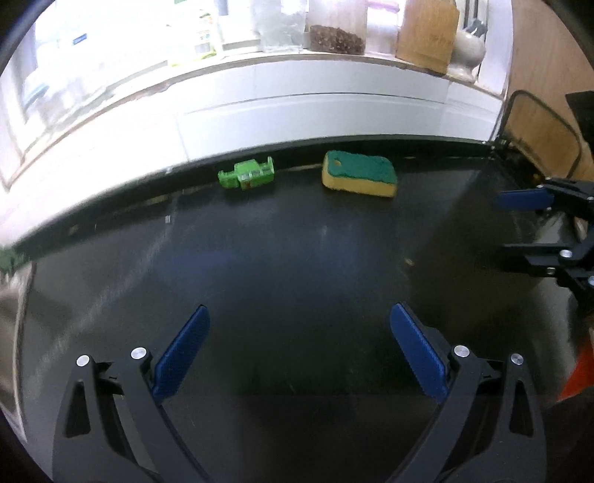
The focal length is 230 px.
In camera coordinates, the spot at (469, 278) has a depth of 23 cm.
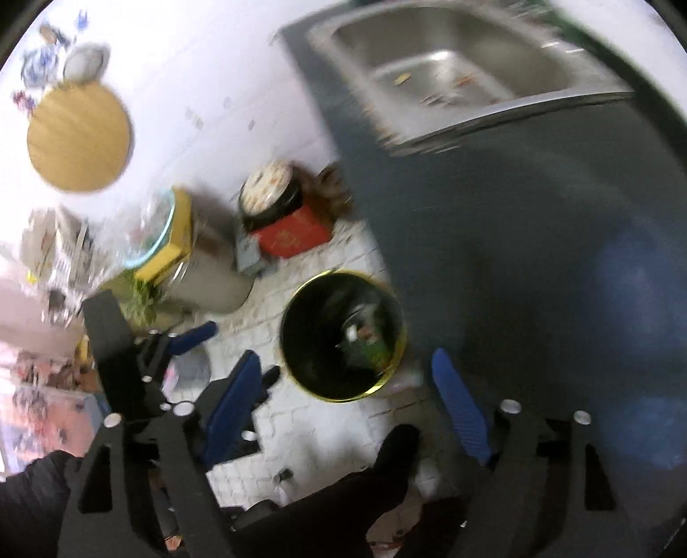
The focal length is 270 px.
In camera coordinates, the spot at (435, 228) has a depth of 21 cm.
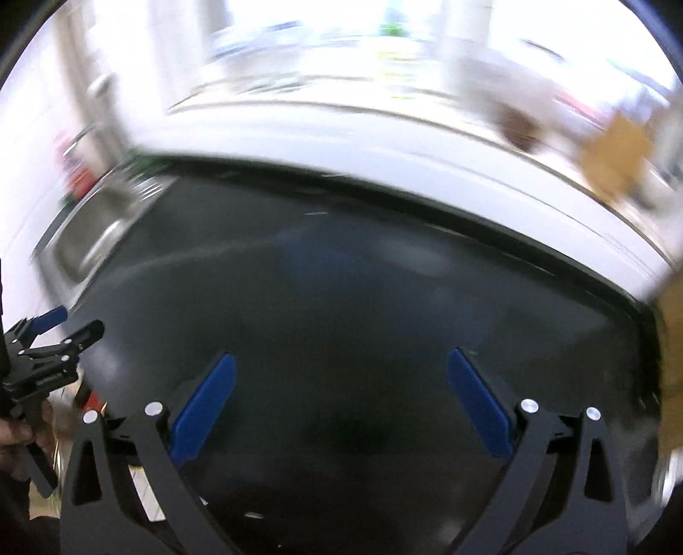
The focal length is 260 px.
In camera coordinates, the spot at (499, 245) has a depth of 38 cm.
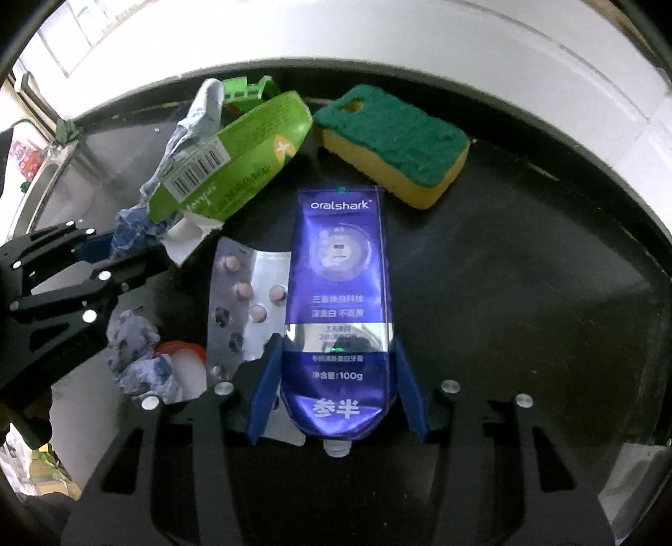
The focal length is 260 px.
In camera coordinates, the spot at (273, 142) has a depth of 14 cm.
